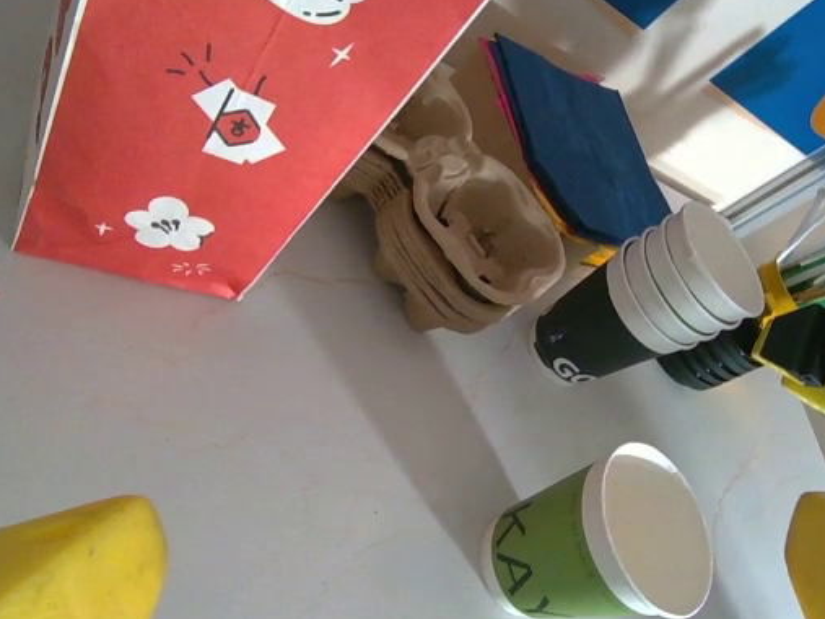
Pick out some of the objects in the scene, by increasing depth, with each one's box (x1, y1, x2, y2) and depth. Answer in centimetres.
green paper cup: [482, 443, 713, 619]; 31.3 cm
black paper cup: [530, 249, 679, 384]; 45.1 cm
dark blue napkin: [491, 36, 670, 246]; 58.1 cm

